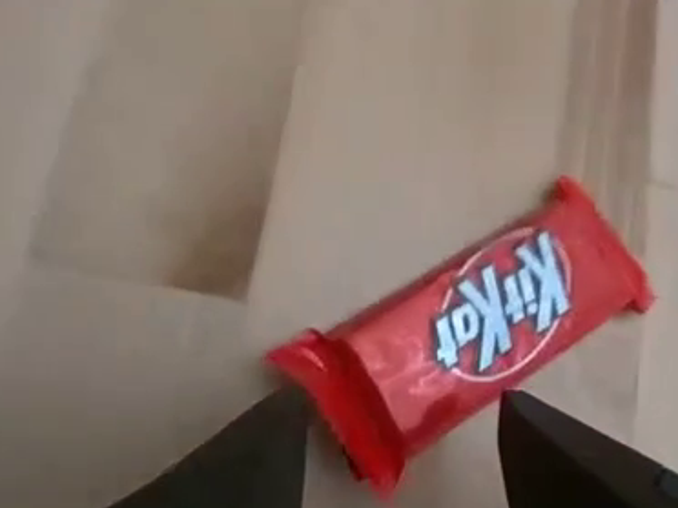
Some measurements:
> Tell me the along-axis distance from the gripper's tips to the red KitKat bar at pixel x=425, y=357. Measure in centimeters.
1.6 centimeters.
